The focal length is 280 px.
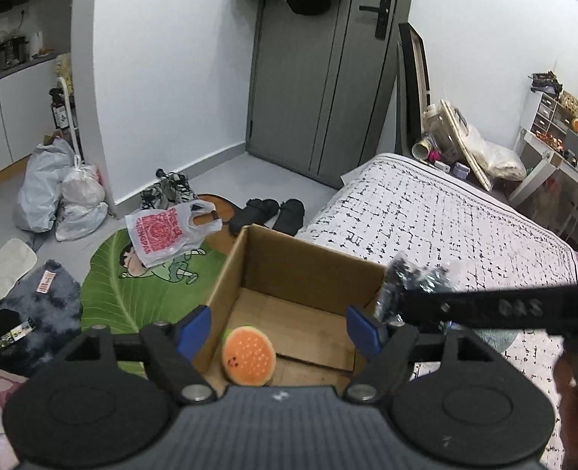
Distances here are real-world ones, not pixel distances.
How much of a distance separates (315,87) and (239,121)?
0.50 metres

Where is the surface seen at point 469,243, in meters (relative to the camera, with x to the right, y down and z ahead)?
(0.368, 0.014, 0.492)

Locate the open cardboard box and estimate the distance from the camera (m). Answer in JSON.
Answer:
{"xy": [314, 266], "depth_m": 0.282}

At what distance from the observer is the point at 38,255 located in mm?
832

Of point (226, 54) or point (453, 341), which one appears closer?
point (453, 341)

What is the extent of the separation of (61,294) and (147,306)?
354 millimetres

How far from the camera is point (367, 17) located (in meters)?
0.97

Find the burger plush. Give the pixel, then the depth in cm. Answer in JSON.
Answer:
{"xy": [249, 355], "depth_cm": 23.7}

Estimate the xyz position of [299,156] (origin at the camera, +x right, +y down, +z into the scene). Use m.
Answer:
(0.058, -0.445, 1.574)

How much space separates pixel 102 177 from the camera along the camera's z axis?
3.261 ft

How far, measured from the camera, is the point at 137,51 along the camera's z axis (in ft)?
2.62

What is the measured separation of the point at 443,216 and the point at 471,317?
517 mm

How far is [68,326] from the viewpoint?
0.66 meters

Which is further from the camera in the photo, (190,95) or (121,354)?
(190,95)

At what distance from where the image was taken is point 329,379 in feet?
0.85

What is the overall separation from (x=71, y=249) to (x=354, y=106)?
141.9 cm

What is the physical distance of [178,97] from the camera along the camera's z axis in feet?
3.63

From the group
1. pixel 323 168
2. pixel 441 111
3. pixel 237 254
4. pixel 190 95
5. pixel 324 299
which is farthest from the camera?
pixel 323 168

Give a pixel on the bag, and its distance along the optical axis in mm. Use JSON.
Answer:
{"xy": [416, 281], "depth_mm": 183}

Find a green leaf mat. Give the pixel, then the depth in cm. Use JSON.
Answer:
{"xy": [131, 289], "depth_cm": 82.8}

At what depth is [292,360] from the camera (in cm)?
27.1
